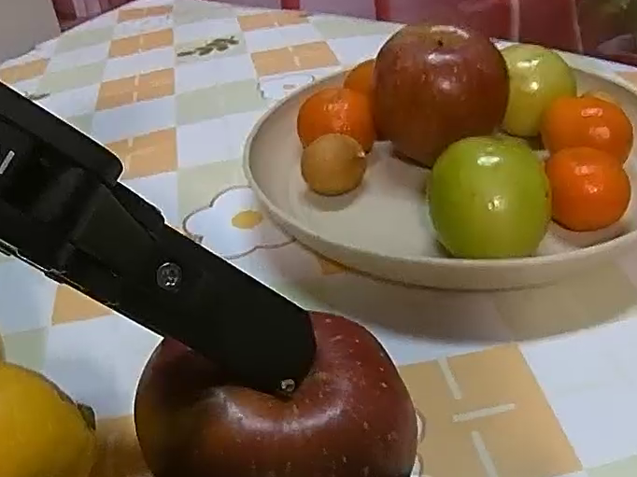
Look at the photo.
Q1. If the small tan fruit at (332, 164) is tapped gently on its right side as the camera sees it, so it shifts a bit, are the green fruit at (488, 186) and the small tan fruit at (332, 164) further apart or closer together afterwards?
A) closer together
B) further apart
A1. B)

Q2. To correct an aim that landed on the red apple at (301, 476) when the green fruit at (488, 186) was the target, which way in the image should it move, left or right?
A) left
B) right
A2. B)

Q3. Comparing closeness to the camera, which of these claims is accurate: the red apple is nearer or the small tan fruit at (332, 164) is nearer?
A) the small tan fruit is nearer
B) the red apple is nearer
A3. B)

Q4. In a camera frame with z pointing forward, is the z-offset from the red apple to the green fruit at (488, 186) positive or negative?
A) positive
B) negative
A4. A)

